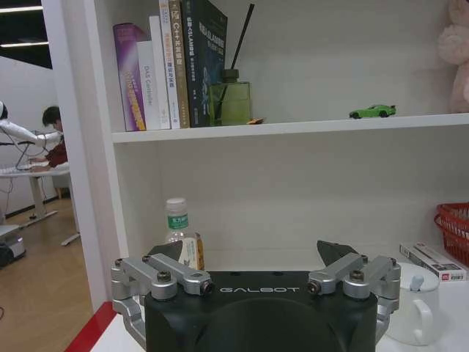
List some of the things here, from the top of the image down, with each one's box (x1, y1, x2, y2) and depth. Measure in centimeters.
1. white book: [159, 0, 180, 129]; 53.6 cm
2. brown book: [169, 0, 190, 128]; 53.7 cm
3. black book: [182, 0, 227, 128]; 58.6 cm
4. white book: [149, 16, 171, 129]; 55.2 cm
5. purple book: [114, 23, 147, 131]; 55.0 cm
6. white book: [137, 41, 161, 130]; 55.5 cm
7. green glass diffuser bottle: [210, 70, 252, 126]; 62.1 cm
8. green toy car: [350, 105, 396, 120]; 54.1 cm
9. plastic bottle: [166, 198, 204, 270]; 59.4 cm
10. white box: [399, 243, 467, 282]; 67.6 cm
11. white mug: [386, 263, 440, 346]; 43.0 cm

